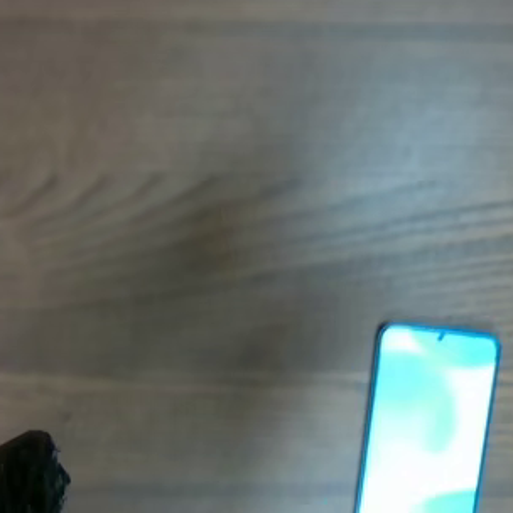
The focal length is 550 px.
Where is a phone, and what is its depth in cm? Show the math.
Pixel: (434, 368)
Edges: (364, 441), (483, 458)
Size in the image = √((483 − 364)² + (458 − 441)²) = 120 px
Real size ≈ 7.5 cm
Depth = focal length × real size ÷ size in the image = 550 × 7.5 ÷ 120 = 34.4 cm
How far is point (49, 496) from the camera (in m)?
0.092
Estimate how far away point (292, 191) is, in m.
0.330
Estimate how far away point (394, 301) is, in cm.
33.9
